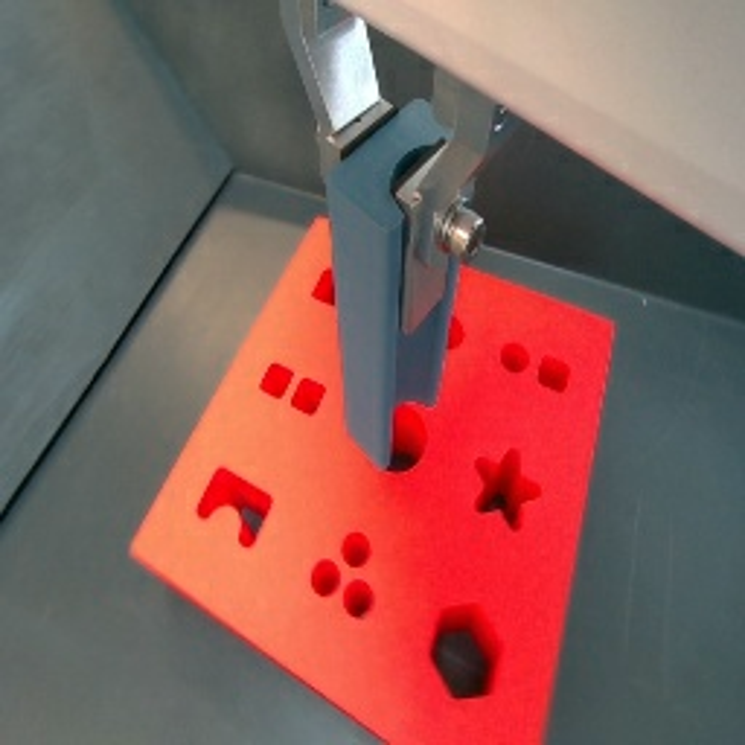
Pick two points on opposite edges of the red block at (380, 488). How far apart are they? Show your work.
Real size ≈ 22.7 cm
Opposite edges: (199, 425), (573, 556)
Apparent size = √((573 − 199)² + (556 − 425)²) = 396 px
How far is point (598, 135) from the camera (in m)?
0.07
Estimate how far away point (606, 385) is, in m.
0.34
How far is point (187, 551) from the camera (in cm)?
25.7
